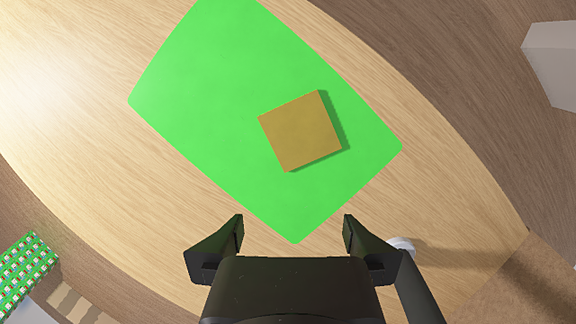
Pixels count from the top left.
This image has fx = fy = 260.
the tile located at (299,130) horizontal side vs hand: right
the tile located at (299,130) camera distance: 0.413 meters
